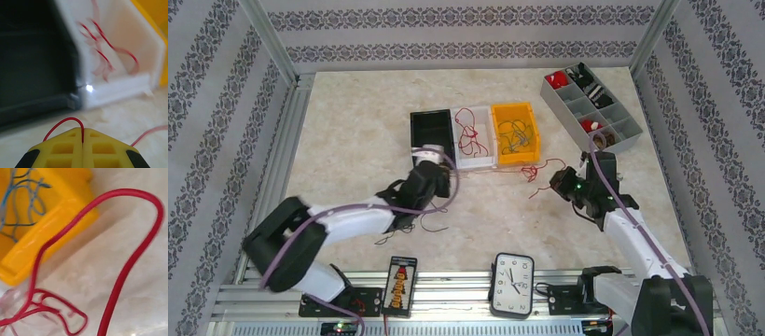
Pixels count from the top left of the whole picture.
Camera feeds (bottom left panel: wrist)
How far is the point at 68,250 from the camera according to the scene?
0.231 meters

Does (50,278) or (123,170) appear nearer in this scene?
(123,170)

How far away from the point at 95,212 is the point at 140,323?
0.090 meters

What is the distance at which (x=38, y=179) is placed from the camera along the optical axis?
264mm

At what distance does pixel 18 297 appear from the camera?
280 millimetres

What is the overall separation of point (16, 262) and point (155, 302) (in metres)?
0.127

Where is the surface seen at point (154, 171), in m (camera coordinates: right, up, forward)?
(0.053, 0.060, 0.179)

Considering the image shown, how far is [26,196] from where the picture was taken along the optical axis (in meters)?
0.276

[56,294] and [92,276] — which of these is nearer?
[92,276]

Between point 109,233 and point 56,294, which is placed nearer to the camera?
point 109,233

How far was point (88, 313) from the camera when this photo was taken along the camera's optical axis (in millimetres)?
206

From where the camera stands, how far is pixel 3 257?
0.233m

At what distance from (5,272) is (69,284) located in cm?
6.0

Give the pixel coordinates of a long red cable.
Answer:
(137, 253)

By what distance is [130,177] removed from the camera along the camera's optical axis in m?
0.192

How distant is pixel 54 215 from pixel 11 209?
12.0 cm

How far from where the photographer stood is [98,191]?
0.700ft

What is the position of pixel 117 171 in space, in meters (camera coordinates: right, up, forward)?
(0.029, 0.067, 0.201)
